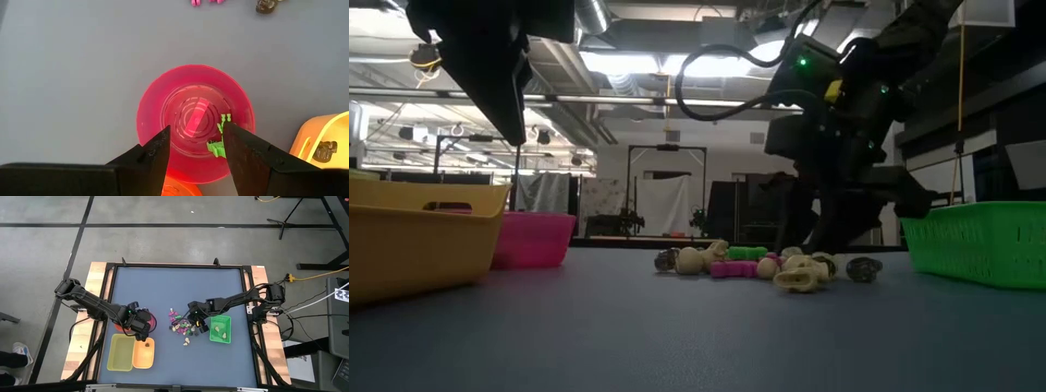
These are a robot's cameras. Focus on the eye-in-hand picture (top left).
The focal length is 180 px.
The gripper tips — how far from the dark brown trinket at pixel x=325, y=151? roughly 15.8 cm
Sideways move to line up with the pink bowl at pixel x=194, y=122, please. Should be 1.2 cm to the right.
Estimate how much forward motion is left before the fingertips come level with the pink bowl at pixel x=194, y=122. Estimated 9.7 cm.
